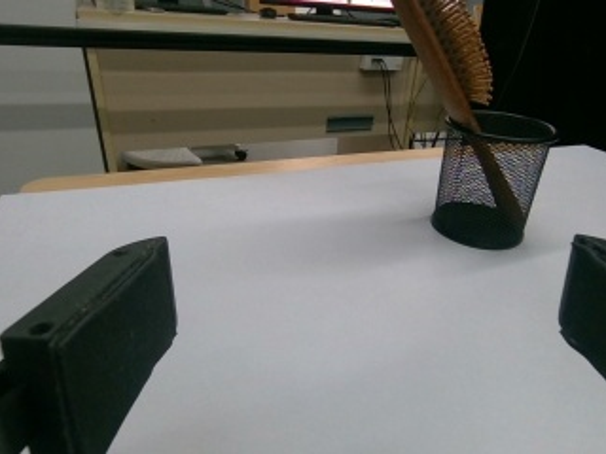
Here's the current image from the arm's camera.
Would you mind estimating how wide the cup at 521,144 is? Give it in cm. 7.6 cm
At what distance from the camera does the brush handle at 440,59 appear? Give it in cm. 29.1 cm
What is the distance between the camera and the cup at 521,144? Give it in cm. 30.5 cm
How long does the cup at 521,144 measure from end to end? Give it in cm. 12.3 cm
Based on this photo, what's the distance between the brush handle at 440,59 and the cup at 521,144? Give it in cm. 8.8 cm
